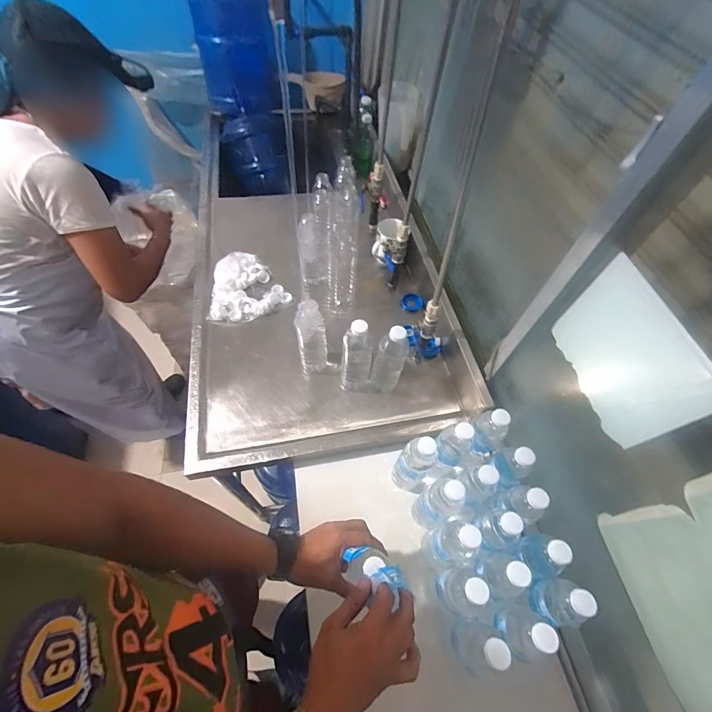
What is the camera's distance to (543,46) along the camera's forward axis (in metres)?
0.845

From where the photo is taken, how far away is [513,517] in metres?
0.546

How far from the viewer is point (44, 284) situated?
779 mm

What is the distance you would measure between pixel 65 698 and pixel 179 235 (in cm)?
144.4

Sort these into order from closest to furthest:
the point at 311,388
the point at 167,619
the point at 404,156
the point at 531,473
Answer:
the point at 167,619, the point at 531,473, the point at 311,388, the point at 404,156

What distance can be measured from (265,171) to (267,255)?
0.491 m

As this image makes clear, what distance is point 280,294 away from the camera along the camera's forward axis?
0.935 metres

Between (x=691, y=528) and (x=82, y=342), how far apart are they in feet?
3.973

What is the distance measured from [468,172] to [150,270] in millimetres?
915

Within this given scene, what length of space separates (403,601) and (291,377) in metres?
0.513

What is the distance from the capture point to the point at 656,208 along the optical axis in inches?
16.54

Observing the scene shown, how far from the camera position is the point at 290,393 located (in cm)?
82.4

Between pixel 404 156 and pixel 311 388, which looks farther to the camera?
pixel 404 156

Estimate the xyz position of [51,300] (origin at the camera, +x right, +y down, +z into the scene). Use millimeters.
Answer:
(-689, -125, 805)

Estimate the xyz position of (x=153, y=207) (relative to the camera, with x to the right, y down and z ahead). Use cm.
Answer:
(-55.9, -41.2, 98.3)

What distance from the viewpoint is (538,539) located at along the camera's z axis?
1.915 ft

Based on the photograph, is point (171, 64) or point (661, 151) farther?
point (171, 64)

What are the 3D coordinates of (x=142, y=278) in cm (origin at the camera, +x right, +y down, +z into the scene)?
(-51.7, -18.6, 85.8)

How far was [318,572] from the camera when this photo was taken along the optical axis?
51.5 centimetres

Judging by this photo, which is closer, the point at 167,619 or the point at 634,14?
the point at 167,619

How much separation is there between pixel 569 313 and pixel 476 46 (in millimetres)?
798

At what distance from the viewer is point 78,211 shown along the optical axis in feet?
2.392

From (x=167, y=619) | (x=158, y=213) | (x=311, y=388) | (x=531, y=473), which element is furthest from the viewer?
(x=158, y=213)
